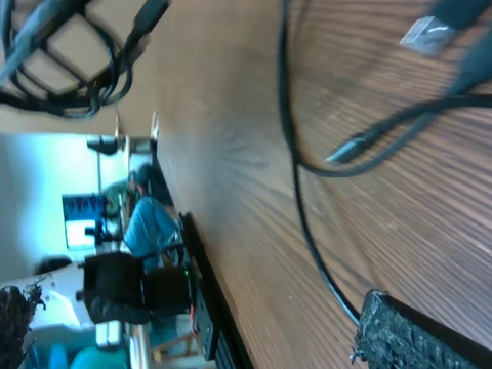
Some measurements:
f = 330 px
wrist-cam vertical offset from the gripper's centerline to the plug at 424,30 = up: 7.2 cm
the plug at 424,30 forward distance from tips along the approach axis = 9.5 cm
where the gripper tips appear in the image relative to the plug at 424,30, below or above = below
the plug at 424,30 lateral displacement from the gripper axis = right: 10.2 cm
